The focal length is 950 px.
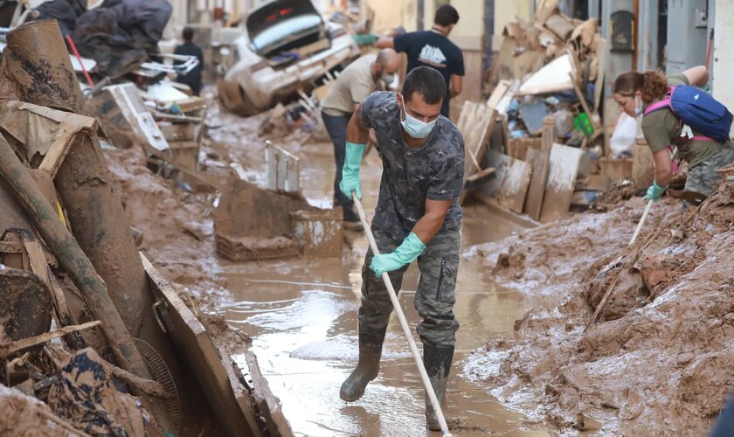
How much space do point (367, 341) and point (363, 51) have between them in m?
14.5

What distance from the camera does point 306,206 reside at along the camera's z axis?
9.12m

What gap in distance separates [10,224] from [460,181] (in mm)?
2194

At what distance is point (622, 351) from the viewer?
17.0ft

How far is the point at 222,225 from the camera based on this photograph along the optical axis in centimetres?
888

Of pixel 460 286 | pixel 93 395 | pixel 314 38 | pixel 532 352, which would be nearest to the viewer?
pixel 93 395

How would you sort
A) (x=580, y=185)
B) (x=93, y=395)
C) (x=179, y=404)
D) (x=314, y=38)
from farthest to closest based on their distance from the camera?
1. (x=314, y=38)
2. (x=580, y=185)
3. (x=179, y=404)
4. (x=93, y=395)

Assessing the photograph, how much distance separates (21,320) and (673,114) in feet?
14.9

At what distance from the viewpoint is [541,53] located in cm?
1308

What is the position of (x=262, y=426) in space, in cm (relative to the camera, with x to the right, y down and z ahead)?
(-47, 94, 428)

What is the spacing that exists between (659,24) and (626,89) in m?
5.12

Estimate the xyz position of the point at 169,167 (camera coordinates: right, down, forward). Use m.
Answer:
(-2.22, -0.58, 10.68)

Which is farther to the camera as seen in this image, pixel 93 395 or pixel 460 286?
pixel 460 286

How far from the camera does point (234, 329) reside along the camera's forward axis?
257 inches

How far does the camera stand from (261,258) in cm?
875

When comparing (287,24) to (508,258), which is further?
(287,24)

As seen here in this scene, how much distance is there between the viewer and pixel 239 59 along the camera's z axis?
68.7ft

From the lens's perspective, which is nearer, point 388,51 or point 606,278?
point 606,278

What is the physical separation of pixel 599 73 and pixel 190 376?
26.7 ft

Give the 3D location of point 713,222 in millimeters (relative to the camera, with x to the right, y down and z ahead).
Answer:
(2126, 24, 5816)

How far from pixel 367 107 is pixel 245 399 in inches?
70.4

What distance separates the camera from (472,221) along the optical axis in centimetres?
1066

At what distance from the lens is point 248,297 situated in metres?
7.71
